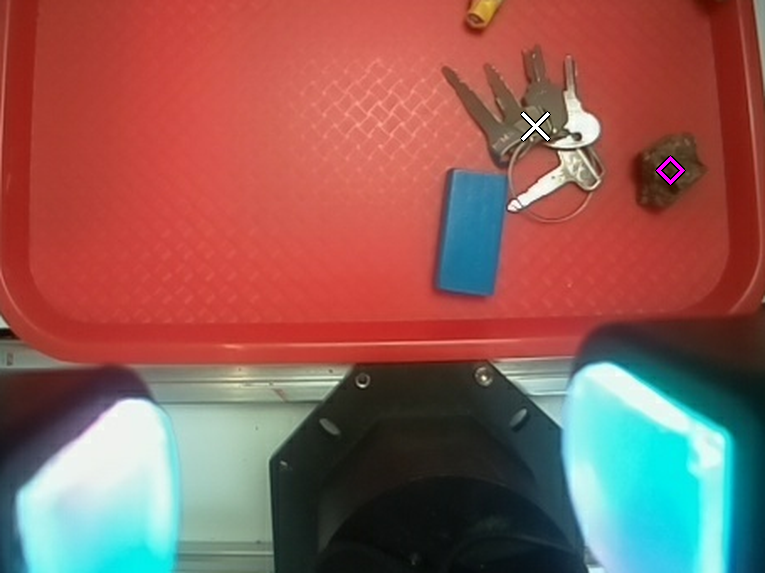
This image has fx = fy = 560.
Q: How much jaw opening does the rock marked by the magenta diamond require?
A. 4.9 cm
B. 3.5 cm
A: B
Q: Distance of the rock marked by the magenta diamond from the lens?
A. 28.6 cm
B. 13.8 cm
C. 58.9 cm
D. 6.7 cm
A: A
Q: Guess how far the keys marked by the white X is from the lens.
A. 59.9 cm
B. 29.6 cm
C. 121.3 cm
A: B
